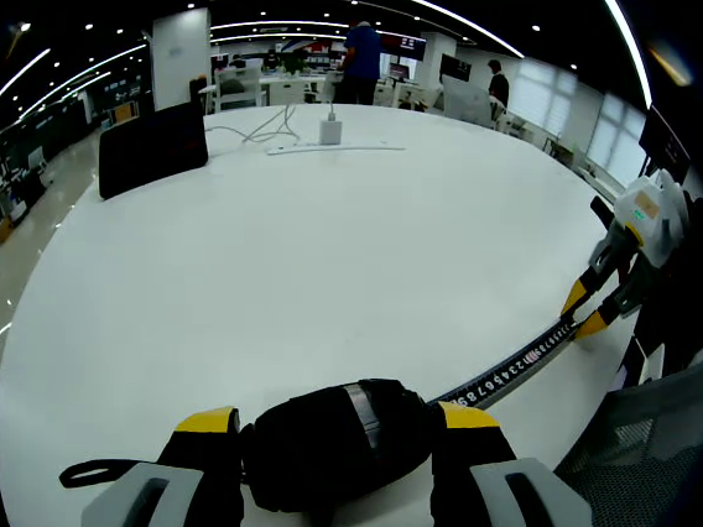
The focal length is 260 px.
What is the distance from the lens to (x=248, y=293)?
21.2 cm

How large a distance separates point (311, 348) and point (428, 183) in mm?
352

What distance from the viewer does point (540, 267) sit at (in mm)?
294

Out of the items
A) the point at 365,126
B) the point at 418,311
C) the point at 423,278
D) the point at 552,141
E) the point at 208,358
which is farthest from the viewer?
the point at 552,141

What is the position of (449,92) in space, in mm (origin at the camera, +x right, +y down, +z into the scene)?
(550, -977, 1186)

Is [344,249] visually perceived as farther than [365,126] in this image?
No

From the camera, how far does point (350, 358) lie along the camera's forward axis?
0.180m

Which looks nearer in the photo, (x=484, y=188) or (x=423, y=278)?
(x=423, y=278)

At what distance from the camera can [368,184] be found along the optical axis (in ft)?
1.270

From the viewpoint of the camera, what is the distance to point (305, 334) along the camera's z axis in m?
0.191

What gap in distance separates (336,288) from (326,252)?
0.157ft

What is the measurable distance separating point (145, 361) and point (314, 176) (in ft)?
1.105

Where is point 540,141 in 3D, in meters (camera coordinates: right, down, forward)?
(3.628, -2.433, 3.736)

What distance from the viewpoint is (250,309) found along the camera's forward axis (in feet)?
0.658

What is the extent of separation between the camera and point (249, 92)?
2.225 m

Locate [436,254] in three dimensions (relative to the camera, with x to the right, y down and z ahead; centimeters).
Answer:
(9.3, -1.1, 28.1)

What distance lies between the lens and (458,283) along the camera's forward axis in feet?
0.820

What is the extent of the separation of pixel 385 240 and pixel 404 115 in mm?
889

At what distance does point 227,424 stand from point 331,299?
14.7 centimetres

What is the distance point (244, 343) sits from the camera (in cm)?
17.8

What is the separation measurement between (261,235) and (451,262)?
0.206 meters

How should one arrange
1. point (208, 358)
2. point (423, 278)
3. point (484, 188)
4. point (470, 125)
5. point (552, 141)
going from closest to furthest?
point (208, 358) < point (423, 278) < point (484, 188) < point (470, 125) < point (552, 141)

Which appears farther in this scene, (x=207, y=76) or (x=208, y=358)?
(x=207, y=76)
